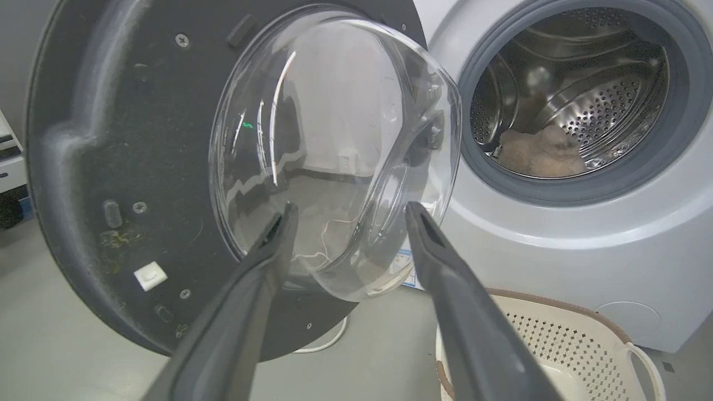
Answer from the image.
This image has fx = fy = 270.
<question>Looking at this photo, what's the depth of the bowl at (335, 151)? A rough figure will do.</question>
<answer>24 cm</answer>
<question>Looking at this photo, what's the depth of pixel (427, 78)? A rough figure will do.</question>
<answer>27 cm</answer>
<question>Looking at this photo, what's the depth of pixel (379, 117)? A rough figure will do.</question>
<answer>26 cm</answer>
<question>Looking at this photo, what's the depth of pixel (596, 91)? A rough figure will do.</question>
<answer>64 cm</answer>
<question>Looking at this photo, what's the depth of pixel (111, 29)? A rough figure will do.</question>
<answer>14 cm</answer>
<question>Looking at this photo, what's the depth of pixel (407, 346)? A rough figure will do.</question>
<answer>61 cm</answer>
